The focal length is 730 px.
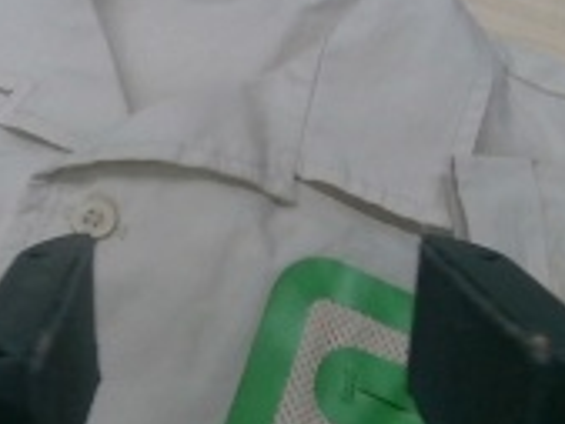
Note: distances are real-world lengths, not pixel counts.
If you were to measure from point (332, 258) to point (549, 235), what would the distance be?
6.3cm

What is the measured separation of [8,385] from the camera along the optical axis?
67mm

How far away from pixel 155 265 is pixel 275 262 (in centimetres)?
3.2

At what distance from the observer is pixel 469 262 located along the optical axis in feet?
0.319

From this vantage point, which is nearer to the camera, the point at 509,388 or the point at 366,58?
the point at 509,388

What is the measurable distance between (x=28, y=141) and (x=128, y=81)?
0.037 metres

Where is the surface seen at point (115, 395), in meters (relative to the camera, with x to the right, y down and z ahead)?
(-0.040, 0.044, 0.169)

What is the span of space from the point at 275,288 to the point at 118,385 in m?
0.047

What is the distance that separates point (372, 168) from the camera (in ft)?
0.700

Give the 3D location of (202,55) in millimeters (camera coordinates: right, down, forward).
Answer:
(-26, -49, 230)

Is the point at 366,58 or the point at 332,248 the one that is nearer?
the point at 332,248

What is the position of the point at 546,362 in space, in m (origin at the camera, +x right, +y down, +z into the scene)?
(0.026, 0.015, 0.075)

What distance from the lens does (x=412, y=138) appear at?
22.1 cm

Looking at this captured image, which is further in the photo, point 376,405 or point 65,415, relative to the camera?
point 376,405

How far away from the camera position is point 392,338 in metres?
0.182

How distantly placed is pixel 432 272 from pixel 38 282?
51mm

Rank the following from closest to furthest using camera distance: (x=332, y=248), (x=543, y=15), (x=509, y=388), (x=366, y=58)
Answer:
(x=509, y=388) < (x=332, y=248) < (x=366, y=58) < (x=543, y=15)

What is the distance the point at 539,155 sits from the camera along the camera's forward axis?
22.6 cm

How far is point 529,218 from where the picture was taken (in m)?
0.213

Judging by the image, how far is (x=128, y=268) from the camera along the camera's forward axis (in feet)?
0.611

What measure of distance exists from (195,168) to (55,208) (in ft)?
0.130

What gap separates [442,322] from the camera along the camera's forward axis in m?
0.096

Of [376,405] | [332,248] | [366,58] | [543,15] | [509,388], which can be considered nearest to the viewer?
[509,388]
